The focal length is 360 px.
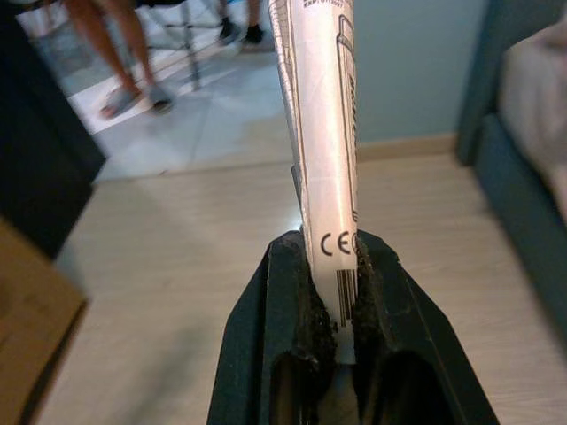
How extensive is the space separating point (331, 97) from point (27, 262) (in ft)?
3.039

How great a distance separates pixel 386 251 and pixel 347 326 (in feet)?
0.061

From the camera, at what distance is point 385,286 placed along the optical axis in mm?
67

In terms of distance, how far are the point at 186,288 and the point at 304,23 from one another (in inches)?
36.49

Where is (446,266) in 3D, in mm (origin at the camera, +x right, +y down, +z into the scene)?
(383, 136, 838)

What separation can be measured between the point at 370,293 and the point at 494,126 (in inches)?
35.94

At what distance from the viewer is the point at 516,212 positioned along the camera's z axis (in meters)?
0.795

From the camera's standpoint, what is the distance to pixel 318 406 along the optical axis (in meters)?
0.067

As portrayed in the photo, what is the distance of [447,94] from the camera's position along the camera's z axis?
37.76 inches

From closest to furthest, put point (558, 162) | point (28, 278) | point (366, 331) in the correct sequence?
point (366, 331), point (558, 162), point (28, 278)

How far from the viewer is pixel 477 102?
2.852 ft

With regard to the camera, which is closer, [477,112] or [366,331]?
[366,331]

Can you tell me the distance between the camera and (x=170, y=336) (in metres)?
0.856

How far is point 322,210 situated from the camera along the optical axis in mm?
68

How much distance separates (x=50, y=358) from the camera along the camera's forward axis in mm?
836

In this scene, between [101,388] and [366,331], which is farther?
[101,388]

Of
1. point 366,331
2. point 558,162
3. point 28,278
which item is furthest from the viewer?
point 28,278

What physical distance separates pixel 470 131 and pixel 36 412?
4.028ft

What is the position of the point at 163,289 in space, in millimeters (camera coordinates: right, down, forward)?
(-314, 212, 939)

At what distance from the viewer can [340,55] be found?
0.073 m

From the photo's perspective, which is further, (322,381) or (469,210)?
(469,210)

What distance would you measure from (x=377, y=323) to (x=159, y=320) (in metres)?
0.920

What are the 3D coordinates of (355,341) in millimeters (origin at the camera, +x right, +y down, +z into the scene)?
(14, 25, 68)
